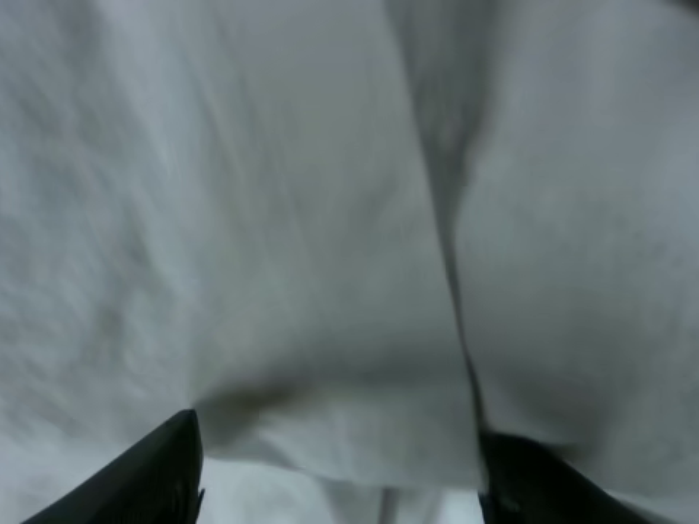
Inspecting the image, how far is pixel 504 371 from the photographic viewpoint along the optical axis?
0.297ft

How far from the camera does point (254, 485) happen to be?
4.56 inches

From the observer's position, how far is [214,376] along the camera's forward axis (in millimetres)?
103

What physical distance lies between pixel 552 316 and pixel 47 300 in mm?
103

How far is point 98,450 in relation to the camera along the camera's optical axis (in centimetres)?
12.4

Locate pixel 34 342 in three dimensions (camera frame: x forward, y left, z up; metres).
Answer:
(0.108, 0.073, -0.019)

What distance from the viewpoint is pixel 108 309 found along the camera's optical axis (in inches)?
3.94

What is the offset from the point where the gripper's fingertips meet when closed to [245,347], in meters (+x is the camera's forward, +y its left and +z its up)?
(0.003, 0.021, 0.017)

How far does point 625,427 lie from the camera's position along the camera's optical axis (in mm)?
91

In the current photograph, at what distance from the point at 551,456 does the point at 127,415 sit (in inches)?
3.79

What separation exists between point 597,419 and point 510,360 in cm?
2.2

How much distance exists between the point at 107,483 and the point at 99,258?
0.047 meters

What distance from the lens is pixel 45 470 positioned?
5.11 inches

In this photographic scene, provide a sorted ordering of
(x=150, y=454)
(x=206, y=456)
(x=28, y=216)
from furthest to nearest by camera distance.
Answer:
(x=206, y=456) > (x=28, y=216) > (x=150, y=454)

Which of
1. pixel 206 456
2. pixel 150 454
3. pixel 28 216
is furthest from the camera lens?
pixel 206 456

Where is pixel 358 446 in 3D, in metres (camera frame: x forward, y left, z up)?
(0.104, -0.002, -0.041)

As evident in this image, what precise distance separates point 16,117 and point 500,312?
3.62 inches

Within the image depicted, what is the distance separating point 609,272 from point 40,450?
0.475 feet

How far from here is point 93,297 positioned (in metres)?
0.099

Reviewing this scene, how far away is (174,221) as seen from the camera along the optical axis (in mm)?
88

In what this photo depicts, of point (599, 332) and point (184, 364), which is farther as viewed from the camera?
point (184, 364)

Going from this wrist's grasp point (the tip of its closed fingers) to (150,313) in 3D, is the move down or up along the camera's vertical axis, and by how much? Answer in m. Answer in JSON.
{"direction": "up", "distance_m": 0.024}

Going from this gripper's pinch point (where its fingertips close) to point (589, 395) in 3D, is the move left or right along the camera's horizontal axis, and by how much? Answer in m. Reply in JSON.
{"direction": "right", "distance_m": 0.046}

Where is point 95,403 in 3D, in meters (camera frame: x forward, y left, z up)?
(0.115, 0.062, -0.035)

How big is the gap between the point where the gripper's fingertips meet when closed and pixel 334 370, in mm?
13

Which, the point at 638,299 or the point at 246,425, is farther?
the point at 246,425

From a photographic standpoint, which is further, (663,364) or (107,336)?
(107,336)
